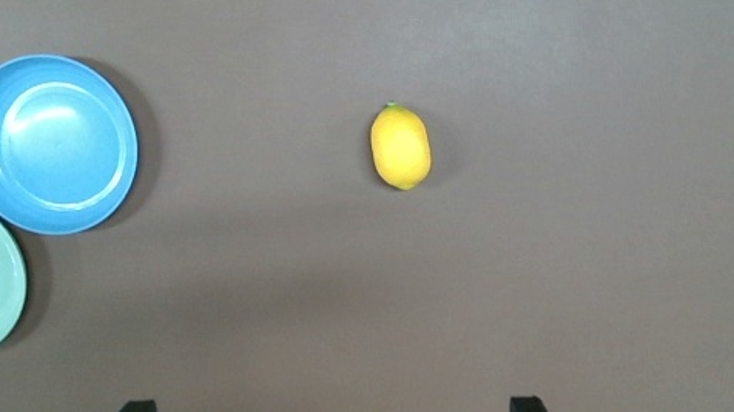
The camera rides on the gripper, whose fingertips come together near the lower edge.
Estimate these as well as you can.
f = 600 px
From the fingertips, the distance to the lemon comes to 44.9 centimeters.
